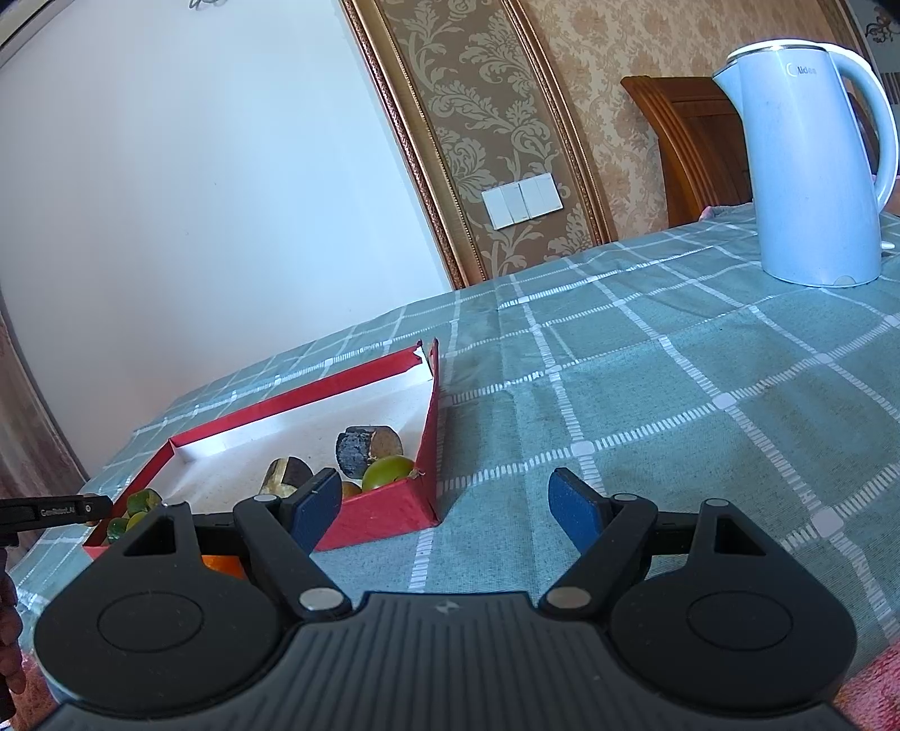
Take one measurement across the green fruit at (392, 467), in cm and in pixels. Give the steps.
Real size ~ 3.0 cm
Endpoints: (362, 479), (412, 460)
Size in the image = sqrt((412 - 362)**2 + (479 - 460)**2) = 53 px
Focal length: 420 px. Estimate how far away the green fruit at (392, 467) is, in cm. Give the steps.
Distance = focal length * real size / size in the image = 420 * 3.0 / 53 = 23.8 cm
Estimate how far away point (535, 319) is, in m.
0.432
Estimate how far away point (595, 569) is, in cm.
6.3
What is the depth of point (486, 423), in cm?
28.4
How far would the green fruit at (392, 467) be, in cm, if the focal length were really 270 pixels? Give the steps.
Distance = focal length * real size / size in the image = 270 * 3.0 / 53 = 15.3 cm
